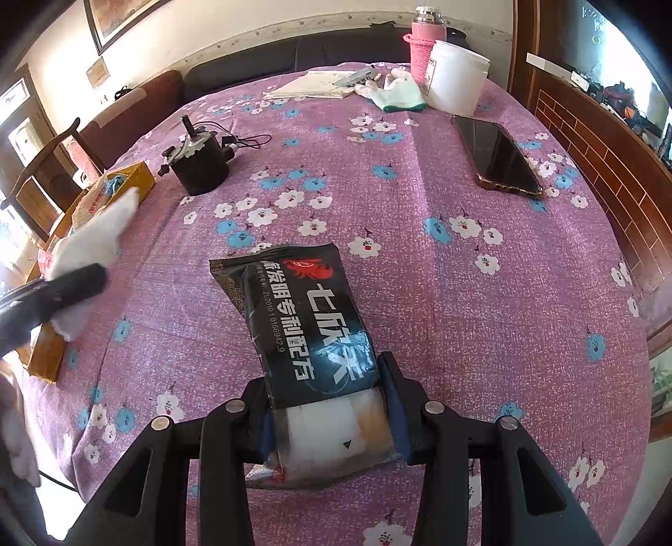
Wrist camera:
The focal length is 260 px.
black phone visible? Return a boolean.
true
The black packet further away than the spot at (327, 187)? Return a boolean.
false
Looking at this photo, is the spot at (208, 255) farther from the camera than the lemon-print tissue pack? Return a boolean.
I can't tell, because I don't see any lemon-print tissue pack.
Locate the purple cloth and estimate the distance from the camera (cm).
(420, 251), 16.5 cm
